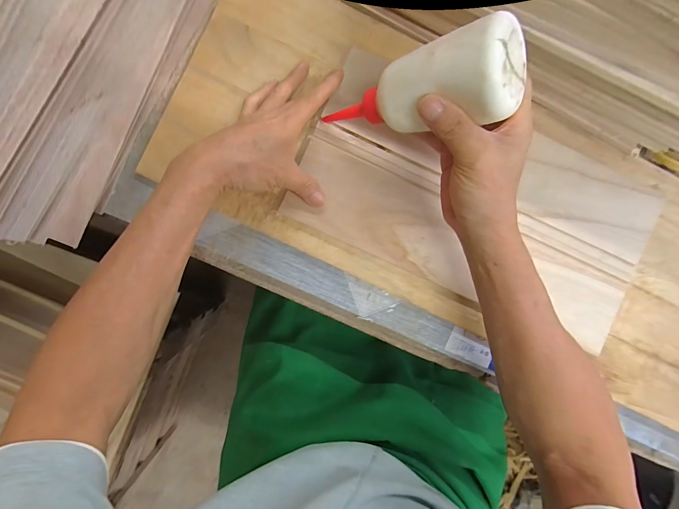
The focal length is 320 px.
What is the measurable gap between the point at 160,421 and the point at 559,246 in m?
0.98

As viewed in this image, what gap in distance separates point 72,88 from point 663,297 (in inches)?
24.21

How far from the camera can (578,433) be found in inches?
9.93

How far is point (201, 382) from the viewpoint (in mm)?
1005

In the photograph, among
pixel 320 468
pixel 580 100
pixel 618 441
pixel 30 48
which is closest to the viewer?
pixel 30 48

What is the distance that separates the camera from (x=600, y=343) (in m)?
0.36

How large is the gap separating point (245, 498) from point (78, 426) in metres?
0.14

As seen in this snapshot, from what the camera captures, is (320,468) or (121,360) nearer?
(121,360)

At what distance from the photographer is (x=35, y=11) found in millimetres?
188

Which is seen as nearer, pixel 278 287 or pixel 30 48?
pixel 30 48

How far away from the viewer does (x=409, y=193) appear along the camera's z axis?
1.107 feet

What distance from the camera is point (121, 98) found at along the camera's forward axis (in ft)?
0.96

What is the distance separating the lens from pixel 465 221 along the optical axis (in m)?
0.25

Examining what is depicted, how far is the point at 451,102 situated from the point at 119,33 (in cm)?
27.1

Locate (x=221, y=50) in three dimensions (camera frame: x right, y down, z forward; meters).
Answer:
(-0.123, -0.213, 0.331)

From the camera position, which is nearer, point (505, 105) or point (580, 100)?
point (505, 105)

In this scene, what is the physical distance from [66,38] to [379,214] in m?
0.28

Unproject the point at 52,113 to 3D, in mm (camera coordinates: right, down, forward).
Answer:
(-215, -106, 234)

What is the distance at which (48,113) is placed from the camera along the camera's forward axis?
0.759 ft

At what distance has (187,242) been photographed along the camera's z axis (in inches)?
10.32

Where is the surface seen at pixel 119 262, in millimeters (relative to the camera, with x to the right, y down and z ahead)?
(-163, 6, 233)

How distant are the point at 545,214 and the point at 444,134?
195 millimetres

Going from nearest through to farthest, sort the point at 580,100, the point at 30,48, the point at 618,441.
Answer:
the point at 30,48, the point at 618,441, the point at 580,100
